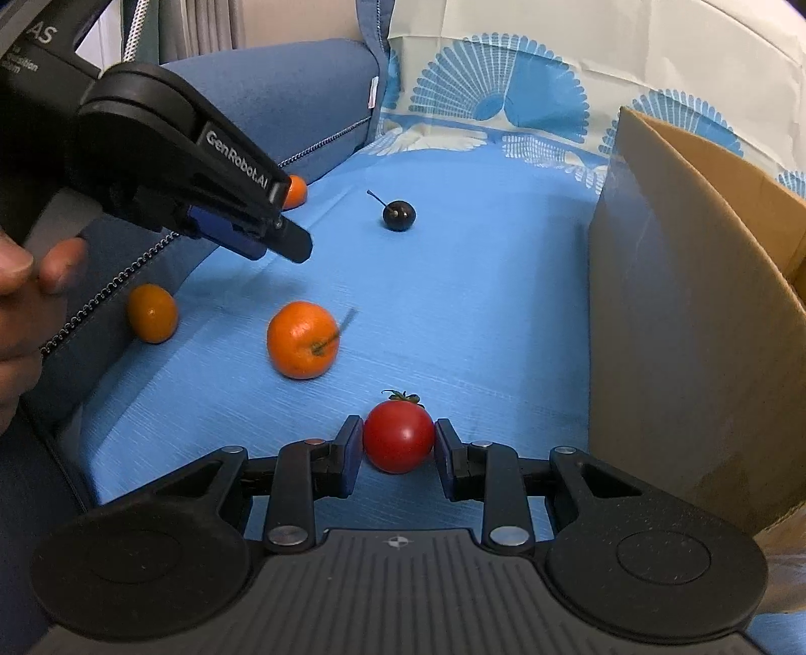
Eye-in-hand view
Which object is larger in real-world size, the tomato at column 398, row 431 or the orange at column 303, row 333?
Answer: The orange.
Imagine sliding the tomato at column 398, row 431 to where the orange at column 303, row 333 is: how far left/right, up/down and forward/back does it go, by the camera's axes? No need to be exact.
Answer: Left by 5 centimeters, up by 4 centimeters, forward by 5 centimeters.
